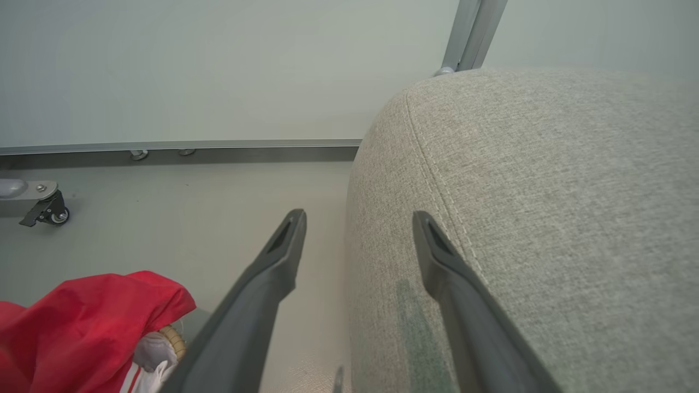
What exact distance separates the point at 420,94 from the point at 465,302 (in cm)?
19.4

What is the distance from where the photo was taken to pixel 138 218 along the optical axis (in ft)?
1.69

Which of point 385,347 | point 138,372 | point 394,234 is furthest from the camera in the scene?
point 138,372

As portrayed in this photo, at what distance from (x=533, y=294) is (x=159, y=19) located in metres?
0.55

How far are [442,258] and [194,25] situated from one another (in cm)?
50.5

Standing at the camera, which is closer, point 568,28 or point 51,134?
point 568,28

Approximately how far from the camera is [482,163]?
0.492 ft

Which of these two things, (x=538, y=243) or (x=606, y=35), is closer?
(x=538, y=243)

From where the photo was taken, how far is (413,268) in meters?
0.14

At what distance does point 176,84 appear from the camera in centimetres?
46.7

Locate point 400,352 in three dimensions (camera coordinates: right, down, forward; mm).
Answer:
(25, 77, 130)

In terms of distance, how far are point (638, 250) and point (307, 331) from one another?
0.39 metres

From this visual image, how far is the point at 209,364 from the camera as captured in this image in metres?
0.05

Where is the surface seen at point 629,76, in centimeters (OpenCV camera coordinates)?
(23.5, -10.0, 21.1)

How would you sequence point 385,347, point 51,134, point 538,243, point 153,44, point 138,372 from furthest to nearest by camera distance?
point 51,134 > point 153,44 > point 138,372 > point 385,347 > point 538,243

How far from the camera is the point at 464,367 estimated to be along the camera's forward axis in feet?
0.20

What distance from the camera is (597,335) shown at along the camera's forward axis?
0.289ft

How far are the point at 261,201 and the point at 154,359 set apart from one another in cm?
33.8

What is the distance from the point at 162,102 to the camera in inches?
19.22

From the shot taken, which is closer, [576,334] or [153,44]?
[576,334]

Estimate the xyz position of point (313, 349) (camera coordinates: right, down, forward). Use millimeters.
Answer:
(-52, 222, 381)

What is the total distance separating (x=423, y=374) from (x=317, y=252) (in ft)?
1.25

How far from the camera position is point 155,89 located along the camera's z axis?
467 mm
